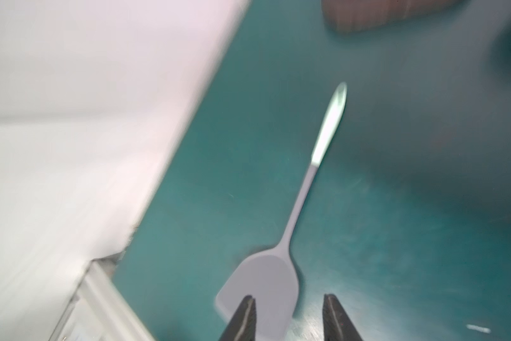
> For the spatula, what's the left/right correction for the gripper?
1.1 in left
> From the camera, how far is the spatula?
roughly 11.0 in
